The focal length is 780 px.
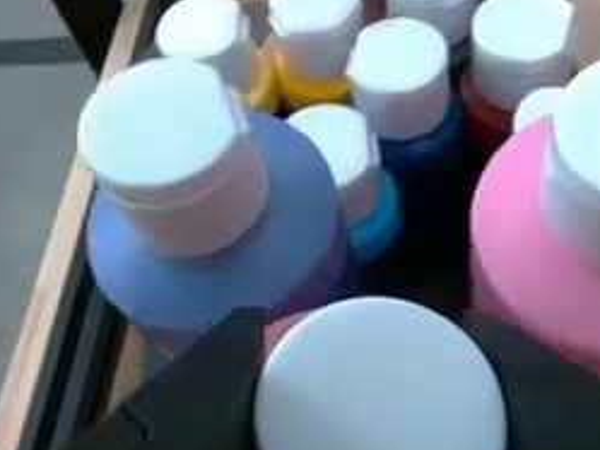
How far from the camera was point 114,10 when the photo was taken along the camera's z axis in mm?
404

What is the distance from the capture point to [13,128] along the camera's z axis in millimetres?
1541

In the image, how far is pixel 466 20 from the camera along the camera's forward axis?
215 mm

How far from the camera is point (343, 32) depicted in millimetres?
219

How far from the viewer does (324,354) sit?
8.8 centimetres

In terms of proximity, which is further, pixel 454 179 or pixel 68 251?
pixel 68 251

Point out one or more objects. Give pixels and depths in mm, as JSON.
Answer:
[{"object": "bottle caps", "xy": [379, 424], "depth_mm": 84}]

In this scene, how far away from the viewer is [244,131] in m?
0.12

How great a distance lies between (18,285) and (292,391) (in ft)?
4.43

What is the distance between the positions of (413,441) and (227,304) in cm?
5.7

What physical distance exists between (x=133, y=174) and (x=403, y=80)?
102 millimetres

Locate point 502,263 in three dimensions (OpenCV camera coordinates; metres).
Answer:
(0.032, 0.006, 0.125)

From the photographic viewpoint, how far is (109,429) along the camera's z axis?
0.233 ft

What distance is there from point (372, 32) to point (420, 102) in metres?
0.02

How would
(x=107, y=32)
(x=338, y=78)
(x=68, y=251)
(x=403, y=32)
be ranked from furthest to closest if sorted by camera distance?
(x=107, y=32), (x=68, y=251), (x=338, y=78), (x=403, y=32)

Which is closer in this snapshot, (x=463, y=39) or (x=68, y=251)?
(x=463, y=39)

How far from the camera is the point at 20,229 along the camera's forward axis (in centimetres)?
140.3

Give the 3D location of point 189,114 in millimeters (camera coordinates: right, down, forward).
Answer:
(-17, -17, 121)
